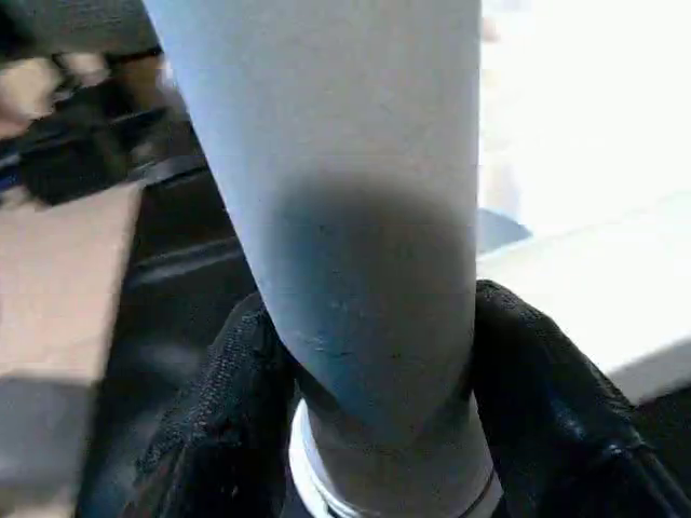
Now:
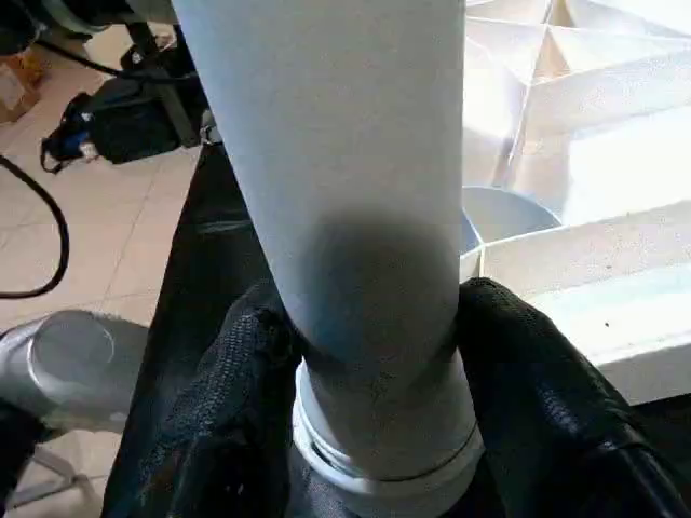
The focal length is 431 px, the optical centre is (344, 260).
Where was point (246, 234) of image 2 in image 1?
[198, 277]
